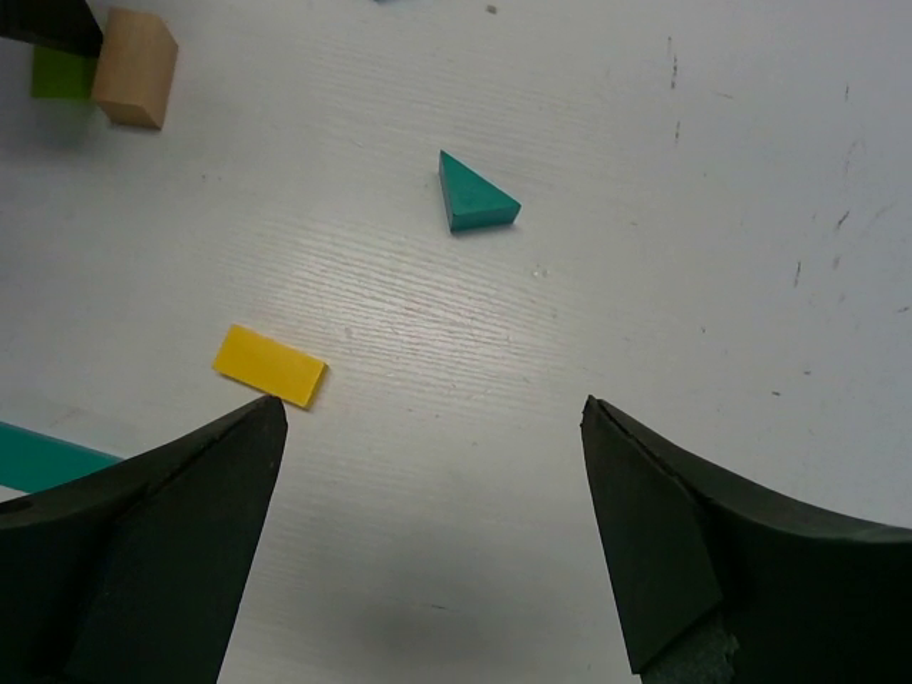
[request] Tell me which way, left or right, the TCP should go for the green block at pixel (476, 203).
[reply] right
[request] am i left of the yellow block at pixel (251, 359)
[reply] no
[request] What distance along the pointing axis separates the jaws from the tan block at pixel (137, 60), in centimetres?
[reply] 20.2 cm
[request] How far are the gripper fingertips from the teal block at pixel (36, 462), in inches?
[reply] 8.8 in
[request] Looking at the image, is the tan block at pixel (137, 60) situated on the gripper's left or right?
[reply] left
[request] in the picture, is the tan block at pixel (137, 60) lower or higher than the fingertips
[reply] higher
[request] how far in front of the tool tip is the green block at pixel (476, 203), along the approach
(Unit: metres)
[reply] 0.148 m
